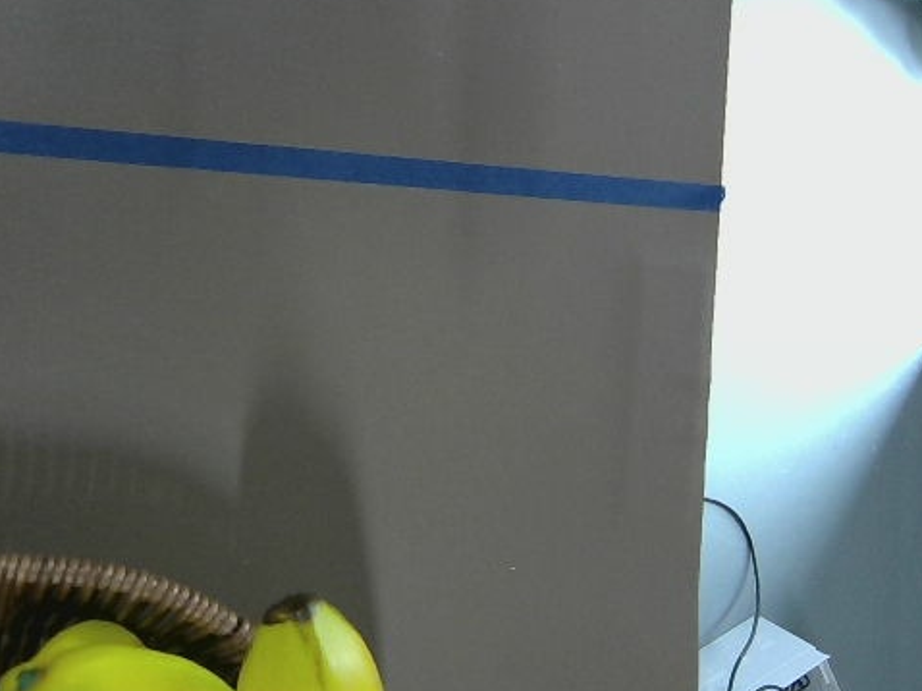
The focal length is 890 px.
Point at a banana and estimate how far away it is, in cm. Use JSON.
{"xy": [311, 663], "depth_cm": 21.1}
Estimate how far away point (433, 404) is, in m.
0.32
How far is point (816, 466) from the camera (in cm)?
142.1
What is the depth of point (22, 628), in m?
0.27
